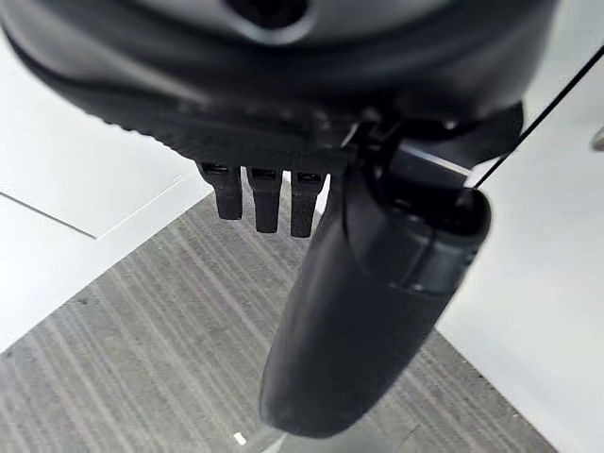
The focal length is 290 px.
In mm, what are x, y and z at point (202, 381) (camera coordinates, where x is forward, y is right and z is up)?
(583, -230, -296)

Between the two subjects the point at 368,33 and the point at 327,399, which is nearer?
the point at 368,33

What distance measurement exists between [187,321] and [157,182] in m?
0.300

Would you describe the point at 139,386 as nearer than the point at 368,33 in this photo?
No

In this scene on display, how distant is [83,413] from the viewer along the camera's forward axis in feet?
1.890

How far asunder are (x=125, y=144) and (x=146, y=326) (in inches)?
14.67

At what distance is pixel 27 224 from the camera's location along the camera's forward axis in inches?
18.38

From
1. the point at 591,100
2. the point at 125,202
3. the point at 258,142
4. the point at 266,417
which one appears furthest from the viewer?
the point at 125,202

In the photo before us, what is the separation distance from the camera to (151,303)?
626 millimetres

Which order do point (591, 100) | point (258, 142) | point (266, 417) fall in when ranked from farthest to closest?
point (591, 100)
point (266, 417)
point (258, 142)

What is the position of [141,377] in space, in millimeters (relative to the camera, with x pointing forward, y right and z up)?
(589, -359, -289)

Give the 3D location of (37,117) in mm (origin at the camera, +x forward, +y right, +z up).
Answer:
(375, -369, 158)

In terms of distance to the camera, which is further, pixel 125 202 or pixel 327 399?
pixel 125 202

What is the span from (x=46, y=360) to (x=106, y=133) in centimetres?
51.5

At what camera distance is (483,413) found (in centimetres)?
55.2

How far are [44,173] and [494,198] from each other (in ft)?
1.935

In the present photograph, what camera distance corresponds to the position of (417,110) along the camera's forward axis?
50 mm

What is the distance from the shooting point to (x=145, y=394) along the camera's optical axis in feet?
1.904

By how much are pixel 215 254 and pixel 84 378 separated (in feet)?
1.196

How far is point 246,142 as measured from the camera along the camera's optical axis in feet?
0.202

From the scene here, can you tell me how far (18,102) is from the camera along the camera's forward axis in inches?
13.71

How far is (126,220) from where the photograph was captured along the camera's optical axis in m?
0.607

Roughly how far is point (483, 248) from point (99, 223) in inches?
25.97
